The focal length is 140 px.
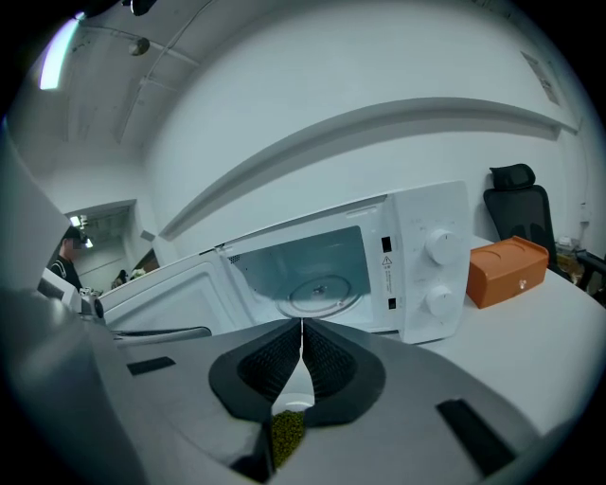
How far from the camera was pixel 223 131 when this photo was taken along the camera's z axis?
0.802 metres

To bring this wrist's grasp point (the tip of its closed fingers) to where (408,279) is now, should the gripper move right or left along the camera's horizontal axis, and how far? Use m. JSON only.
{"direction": "right", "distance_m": 0.143}

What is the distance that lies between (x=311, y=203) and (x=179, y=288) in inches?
32.13

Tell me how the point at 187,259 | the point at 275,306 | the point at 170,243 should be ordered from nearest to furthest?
the point at 187,259, the point at 275,306, the point at 170,243

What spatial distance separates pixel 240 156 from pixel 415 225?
1.042 m

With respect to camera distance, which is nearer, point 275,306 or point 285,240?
point 285,240

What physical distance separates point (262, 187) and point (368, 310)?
3.259 ft

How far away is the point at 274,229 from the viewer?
0.237 m

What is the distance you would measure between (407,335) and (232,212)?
127.8 centimetres

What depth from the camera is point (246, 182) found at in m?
1.001

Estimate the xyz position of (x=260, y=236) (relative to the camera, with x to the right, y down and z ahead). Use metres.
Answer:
(-0.075, -0.017, 0.251)

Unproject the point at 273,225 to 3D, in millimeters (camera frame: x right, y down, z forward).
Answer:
(-50, -33, 236)

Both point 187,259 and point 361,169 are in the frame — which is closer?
point 187,259

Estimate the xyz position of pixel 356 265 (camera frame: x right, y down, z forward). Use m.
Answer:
(0.180, 0.068, 0.460)

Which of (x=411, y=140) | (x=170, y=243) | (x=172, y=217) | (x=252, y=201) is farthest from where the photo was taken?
(x=170, y=243)

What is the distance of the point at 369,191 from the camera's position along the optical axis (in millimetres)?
762

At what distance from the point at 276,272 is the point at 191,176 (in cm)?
125.2

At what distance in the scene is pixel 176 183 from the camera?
1116 millimetres

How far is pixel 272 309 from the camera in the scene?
0.362 m

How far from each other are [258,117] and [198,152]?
2.116ft

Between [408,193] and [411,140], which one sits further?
[411,140]

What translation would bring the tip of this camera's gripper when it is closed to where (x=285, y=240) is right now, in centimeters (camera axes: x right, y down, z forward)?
(-2.2, -6.2, 13.0)

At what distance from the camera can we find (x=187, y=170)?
1013mm

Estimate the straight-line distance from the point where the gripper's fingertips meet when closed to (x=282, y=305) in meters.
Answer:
0.287

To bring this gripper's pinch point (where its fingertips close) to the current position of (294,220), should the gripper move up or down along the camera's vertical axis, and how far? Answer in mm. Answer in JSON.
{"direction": "up", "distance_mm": 92}

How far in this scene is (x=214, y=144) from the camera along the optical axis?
85.5 cm

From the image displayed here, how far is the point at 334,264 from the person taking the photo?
0.497 meters
